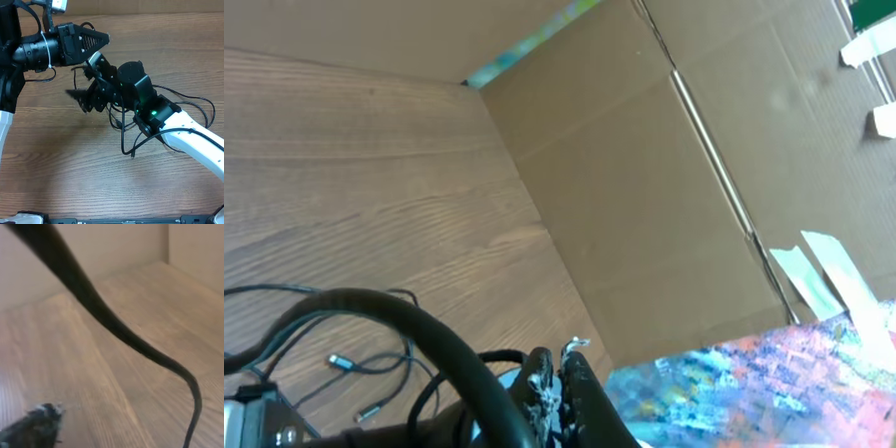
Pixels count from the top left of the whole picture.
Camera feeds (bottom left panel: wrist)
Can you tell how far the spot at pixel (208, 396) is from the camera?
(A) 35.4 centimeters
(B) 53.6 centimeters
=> A
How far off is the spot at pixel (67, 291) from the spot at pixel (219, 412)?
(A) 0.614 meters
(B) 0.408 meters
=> A
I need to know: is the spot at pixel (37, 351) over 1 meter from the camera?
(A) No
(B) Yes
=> A
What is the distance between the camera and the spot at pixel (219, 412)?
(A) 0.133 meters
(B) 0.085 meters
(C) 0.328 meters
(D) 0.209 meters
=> C
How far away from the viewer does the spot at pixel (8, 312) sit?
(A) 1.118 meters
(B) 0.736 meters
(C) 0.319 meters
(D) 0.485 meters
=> B
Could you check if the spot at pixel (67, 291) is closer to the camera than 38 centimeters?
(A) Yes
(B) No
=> B
